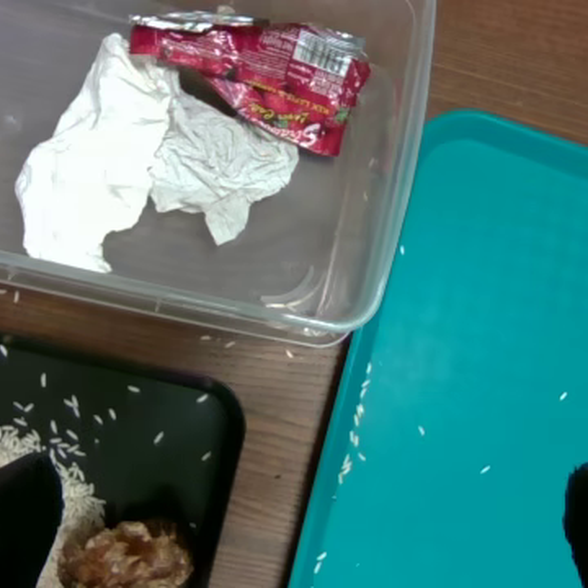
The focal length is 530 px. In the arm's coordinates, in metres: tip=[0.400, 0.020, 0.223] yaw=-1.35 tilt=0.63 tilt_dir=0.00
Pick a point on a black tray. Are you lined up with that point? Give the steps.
Black tray: pixel (167, 441)
Going straight down, the gripper lands at: (251, 409)
Error right in the image: about -0.047 m
Error up in the image: about -0.019 m
Image right, in the arm's axes = (cos(yaw), sin(yaw)) = (cos(-1.35), sin(-1.35)) = (0.219, -0.976)
Image up, in the arm's axes = (-sin(yaw), cos(yaw)) = (0.976, 0.219)
Move = error right * image right + error up * image up = -0.047 * (0.219, -0.976) + (-0.019) * (0.976, 0.219) = (-0.029, 0.042) m
New position = tip + move = (0.400, 0.020) + (-0.029, 0.042) = (0.371, 0.062) m
Distance to move = sqrt((-0.029)^2 + 0.042^2) = 0.051 m
Lined up (within 0.02 m)? 0.051 >= 0.02, so no
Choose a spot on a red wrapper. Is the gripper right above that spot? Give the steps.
Red wrapper: pixel (263, 66)
Going straight down, the gripper lands at: (251, 409)
Error right in the image: about -0.001 m
Error up in the image: about 0.198 m
Image right, in the arm's axes = (cos(yaw), sin(yaw)) = (cos(-1.35), sin(-1.35)) = (0.219, -0.976)
Image up, in the arm's axes = (-sin(yaw), cos(yaw)) = (0.976, 0.219)
Move = error right * image right + error up * image up = -0.001 * (0.219, -0.976) + 0.198 * (0.976, 0.219) = (0.193, 0.044) m
New position = tip + move = (0.400, 0.020) + (0.193, 0.044) = (0.593, 0.064) m
Distance to move = sqrt(0.193^2 + 0.044^2) = 0.198 m
Lined up (within 0.02 m)? 0.198 >= 0.02, so no
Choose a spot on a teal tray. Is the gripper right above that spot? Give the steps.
Teal tray: pixel (577, 327)
Going straight down, the gripper lands at: (251, 409)
Error right in the image: about 0.214 m
Error up in the image: about 0.054 m
Image right, in the arm's axes = (cos(yaw), sin(yaw)) = (cos(-1.35), sin(-1.35)) = (0.219, -0.976)
Image up, in the arm's axes = (-sin(yaw), cos(yaw)) = (0.976, 0.219)
Move = error right * image right + error up * image up = 0.214 * (0.219, -0.976) + 0.054 * (0.976, 0.219) = (0.100, -0.197) m
New position = tip + move = (0.400, 0.020) + (0.100, -0.197) = (0.500, -0.177) m
Distance to move = sqrt(0.100^2 + (-0.197)^2) = 0.221 m
Lined up (within 0.02 m)? 0.221 >= 0.02, so no
